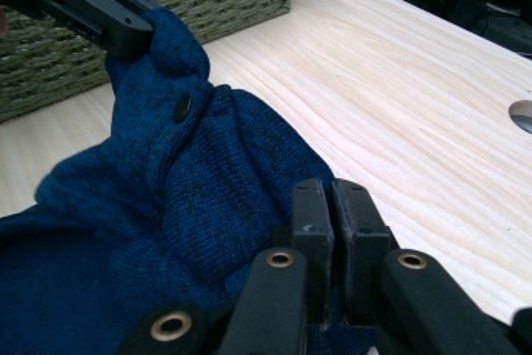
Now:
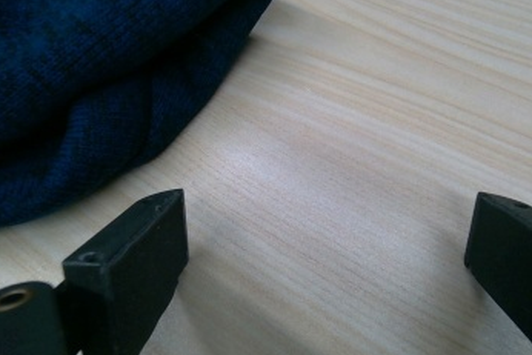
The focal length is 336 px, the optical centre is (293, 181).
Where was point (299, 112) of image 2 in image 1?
out of view
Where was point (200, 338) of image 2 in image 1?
out of view
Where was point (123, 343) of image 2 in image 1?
on the gripper
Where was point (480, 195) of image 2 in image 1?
on the gripper
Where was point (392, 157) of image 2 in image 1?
out of view
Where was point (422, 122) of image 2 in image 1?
out of view
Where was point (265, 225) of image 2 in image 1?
out of view
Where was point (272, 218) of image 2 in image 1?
out of view
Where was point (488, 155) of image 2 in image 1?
out of view
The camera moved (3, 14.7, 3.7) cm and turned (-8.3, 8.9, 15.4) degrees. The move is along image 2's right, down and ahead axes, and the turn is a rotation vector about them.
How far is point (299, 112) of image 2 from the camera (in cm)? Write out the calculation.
In image 1: out of view, so can't triangulate
Depth by eye: about 12.9 cm
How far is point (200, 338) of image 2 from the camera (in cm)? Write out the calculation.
In image 1: out of view, so can't triangulate
Depth by eye: about 9.3 cm
